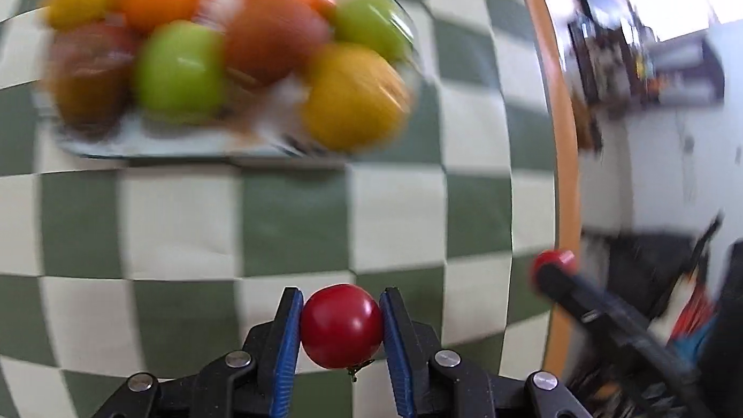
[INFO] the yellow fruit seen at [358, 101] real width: 6 centimetres
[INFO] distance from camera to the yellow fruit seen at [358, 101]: 17 centimetres
